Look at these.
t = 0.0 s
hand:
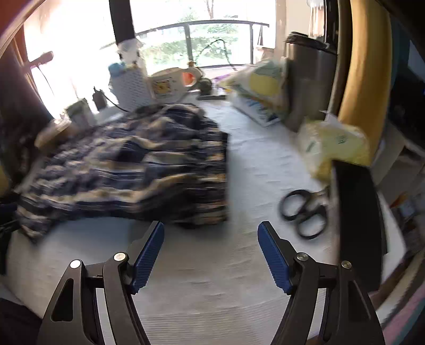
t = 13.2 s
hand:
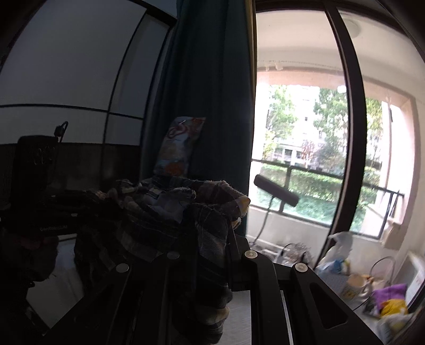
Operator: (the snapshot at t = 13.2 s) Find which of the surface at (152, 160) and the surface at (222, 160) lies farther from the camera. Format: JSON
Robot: {"result": "surface at (152, 160)"}
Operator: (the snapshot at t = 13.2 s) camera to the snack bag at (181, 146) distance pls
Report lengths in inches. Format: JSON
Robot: {"result_in": 26.1}
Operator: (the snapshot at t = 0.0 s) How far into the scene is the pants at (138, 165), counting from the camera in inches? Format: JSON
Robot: {"result_in": 7.0}
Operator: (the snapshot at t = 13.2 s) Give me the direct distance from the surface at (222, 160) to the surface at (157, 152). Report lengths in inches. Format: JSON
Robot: {"result_in": 13.1}
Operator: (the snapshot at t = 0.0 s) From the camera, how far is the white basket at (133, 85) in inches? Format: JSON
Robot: {"result_in": 12.8}
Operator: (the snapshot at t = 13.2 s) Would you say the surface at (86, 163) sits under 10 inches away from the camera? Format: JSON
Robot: {"result": false}
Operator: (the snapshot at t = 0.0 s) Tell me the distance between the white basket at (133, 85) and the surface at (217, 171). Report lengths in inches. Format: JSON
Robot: {"result_in": 13.7}
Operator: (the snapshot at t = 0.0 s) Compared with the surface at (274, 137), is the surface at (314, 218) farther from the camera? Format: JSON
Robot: {"result": false}
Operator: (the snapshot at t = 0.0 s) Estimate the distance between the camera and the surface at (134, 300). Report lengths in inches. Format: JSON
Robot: {"result_in": 4.6}
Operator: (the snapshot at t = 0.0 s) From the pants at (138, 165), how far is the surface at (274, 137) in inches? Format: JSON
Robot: {"result_in": 7.9}
